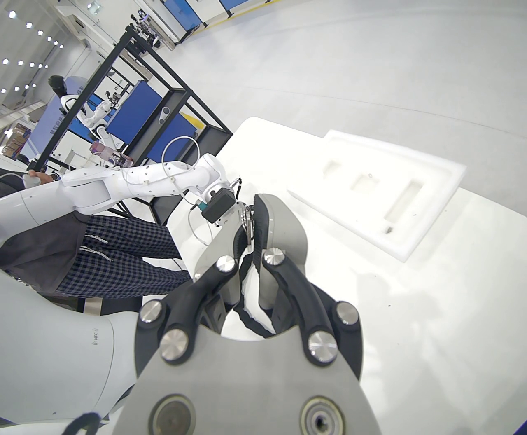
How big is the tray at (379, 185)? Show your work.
Actual span ≈ 29.7 cm
Opposite edges: (322, 147), (437, 216)
Apparent span = √((437 − 322)² + (216 − 147)²) = 134 px
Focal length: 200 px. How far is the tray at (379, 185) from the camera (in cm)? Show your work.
Distance from the camera = focal length × actual span / apparent span = 200 × 29.7 / 134 = 44.3 cm
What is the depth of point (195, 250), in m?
0.689
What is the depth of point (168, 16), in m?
4.873
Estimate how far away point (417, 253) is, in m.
0.345
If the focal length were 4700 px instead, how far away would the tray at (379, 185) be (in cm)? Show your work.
Distance from the camera = focal length × actual span / apparent span = 4700 × 29.7 / 134 = 1041.7 cm
